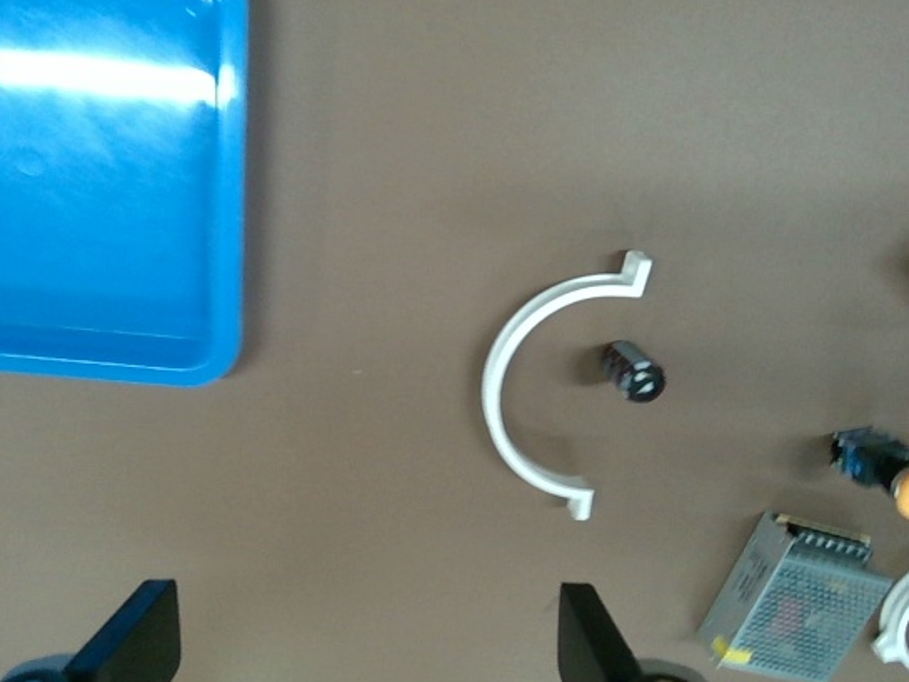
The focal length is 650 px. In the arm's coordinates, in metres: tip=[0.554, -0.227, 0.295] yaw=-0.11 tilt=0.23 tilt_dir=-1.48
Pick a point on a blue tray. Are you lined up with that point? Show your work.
Blue tray: pixel (57, 109)
Going straight down, the gripper lands at: (372, 330)
Offset right in the image ≈ -0.187 m
Offset up in the image ≈ 0.145 m
Image right, in the arm's axes = (cos(yaw), sin(yaw)) = (cos(-0.11), sin(-0.11)) = (0.994, -0.110)
Image up, in the arm's axes = (-sin(yaw), cos(yaw)) = (0.110, 0.994)
Move = offset right × image right + offset up × image up = -0.187 × (0.994, -0.110) + 0.145 × (0.110, 0.994) = (-0.170, 0.165) m
Target = tip + move = (0.554, -0.227) + (-0.170, 0.165) = (0.384, -0.062) m
Length of the move = √((-0.170)² + 0.165²) = 0.237 m
Lined up (within 0.02 m)? 0.237 ≥ 0.02, so no
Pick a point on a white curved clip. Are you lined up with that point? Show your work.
White curved clip: pixel (627, 284)
Going straight down, the gripper lands at: (372, 330)
Offset right in the image ≈ 0.168 m
Offset up in the image ≈ 0.032 m
Image right, in the arm's axes = (cos(yaw), sin(yaw)) = (cos(-0.11), sin(-0.11)) = (0.994, -0.110)
Image up, in the arm's axes = (-sin(yaw), cos(yaw)) = (0.110, 0.994)
Move = offset right × image right + offset up × image up = 0.168 × (0.994, -0.110) + 0.032 × (0.110, 0.994) = (0.171, 0.013) m
Target = tip + move = (0.554, -0.227) + (0.171, 0.013) = (0.725, -0.214) m
Length of the move = √(0.171² + 0.013²) = 0.171 m
Lined up (within 0.02 m)? 0.171 ≥ 0.02, so no
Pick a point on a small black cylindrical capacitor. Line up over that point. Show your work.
Small black cylindrical capacitor: pixel (631, 371)
Going straight down, the gripper lands at: (372, 330)
Offset right in the image ≈ 0.166 m
Offset up in the image ≈ -0.021 m
Image right, in the arm's axes = (cos(yaw), sin(yaw)) = (cos(-0.11), sin(-0.11)) = (0.994, -0.110)
Image up, in the arm's axes = (-sin(yaw), cos(yaw)) = (0.110, 0.994)
Move = offset right × image right + offset up × image up = 0.166 × (0.994, -0.110) + (-0.021) × (0.110, 0.994) = (0.163, -0.039) m
Target = tip + move = (0.554, -0.227) + (0.163, -0.039) = (0.717, -0.266) m
Length of the move = √(0.163² + (-0.039)²) = 0.168 m
Lined up already (within 0.02 m)? 0.168 ≥ 0.02, so no
